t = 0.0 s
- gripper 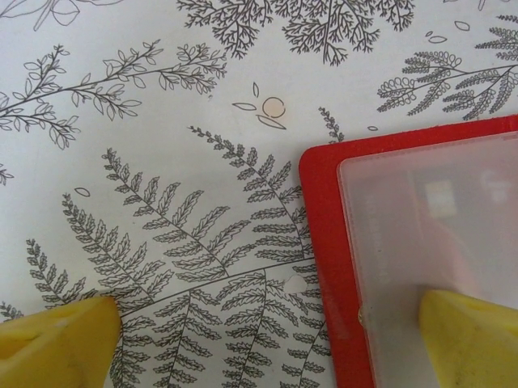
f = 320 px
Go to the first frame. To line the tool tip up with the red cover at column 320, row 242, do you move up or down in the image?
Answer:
Up.
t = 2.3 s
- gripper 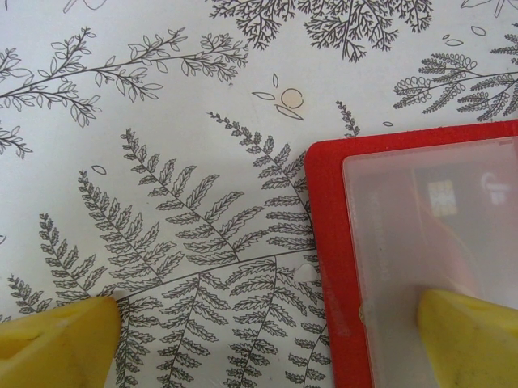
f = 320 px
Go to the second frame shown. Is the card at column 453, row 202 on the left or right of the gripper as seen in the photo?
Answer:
Right.
